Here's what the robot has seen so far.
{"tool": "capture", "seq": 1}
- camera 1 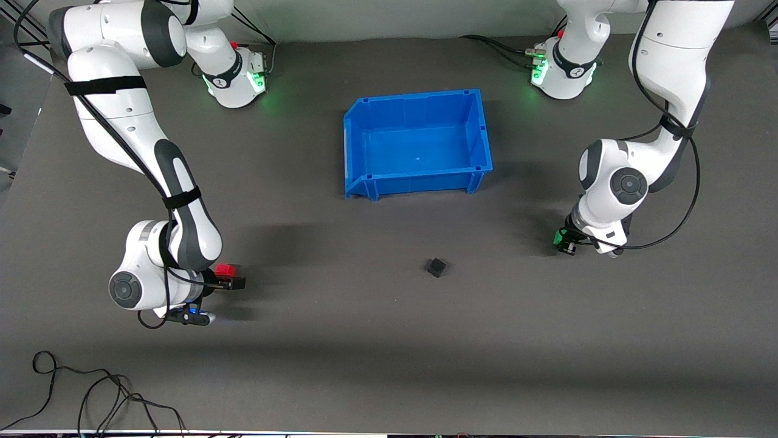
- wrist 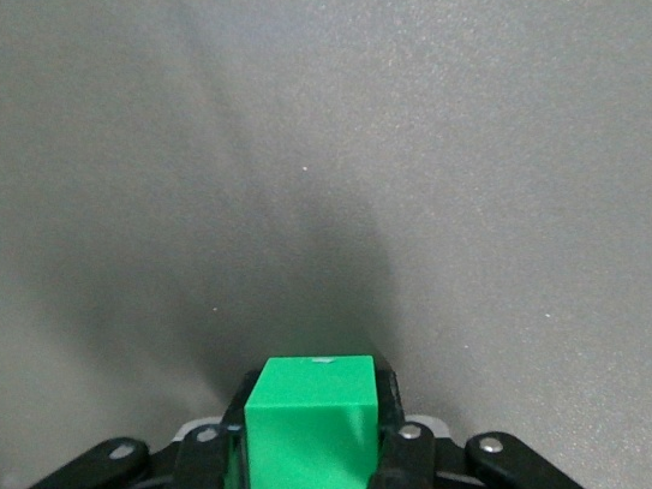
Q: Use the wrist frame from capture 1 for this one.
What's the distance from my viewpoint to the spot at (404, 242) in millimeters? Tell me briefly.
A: Close to 144 millimeters.
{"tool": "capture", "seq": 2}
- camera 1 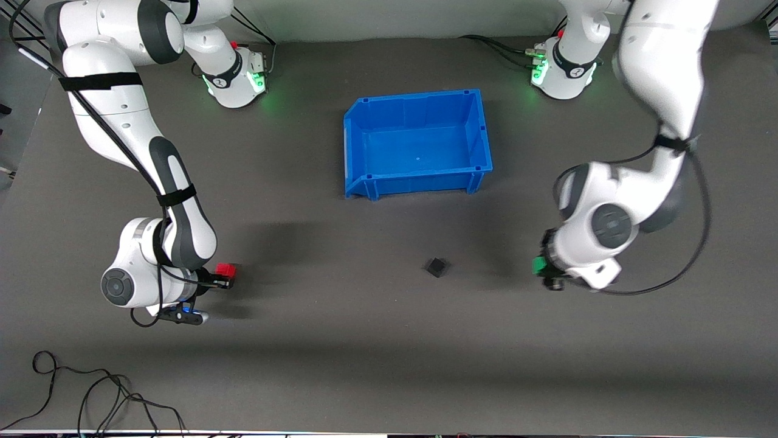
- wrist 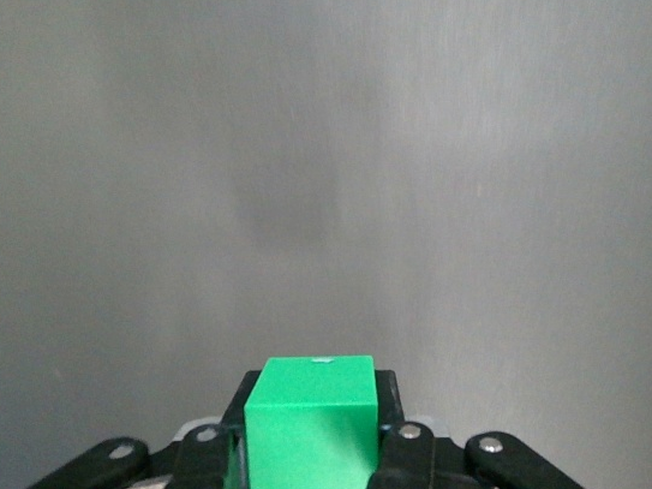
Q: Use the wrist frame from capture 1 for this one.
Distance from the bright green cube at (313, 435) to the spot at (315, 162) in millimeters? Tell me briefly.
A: Approximately 77 millimeters.
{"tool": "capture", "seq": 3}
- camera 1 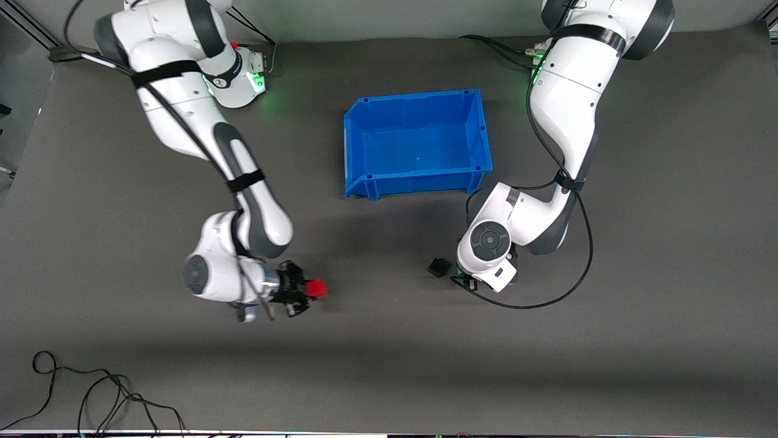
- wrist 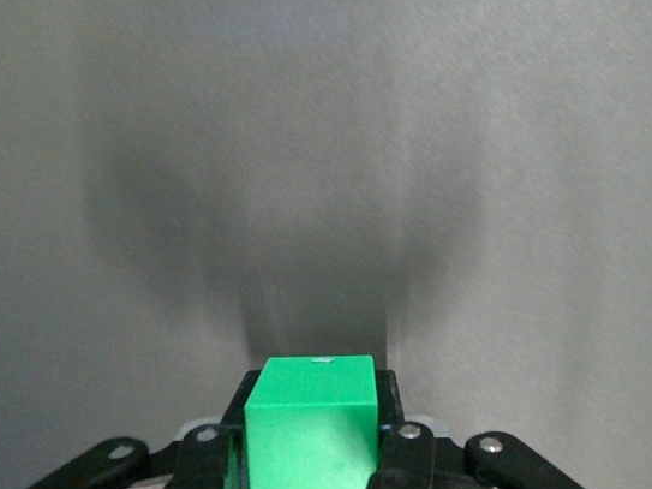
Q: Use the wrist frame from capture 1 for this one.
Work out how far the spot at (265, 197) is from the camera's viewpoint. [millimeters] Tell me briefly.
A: That's 145 millimeters.
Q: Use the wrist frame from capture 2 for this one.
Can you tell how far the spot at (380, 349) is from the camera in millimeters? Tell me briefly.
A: I'd say 251 millimeters.
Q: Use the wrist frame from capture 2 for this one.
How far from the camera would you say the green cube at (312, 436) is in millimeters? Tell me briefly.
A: Its depth is about 123 millimeters.
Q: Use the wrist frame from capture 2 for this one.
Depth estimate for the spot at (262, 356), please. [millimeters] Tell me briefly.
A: Roughly 259 millimeters.
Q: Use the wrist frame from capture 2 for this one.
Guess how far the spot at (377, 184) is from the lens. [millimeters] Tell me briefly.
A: I'd say 238 millimeters.
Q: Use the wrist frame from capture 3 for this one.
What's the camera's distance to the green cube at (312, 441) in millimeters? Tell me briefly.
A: It's roughly 126 millimeters from the lens.
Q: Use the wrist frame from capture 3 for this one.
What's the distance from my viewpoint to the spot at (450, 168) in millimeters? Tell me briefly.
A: It's roughly 158 millimeters from the lens.
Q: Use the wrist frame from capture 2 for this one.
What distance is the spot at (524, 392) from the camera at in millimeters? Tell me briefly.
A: 245 millimeters from the camera.
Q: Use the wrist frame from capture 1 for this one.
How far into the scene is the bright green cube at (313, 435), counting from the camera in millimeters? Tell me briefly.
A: Depth: 121 millimeters.
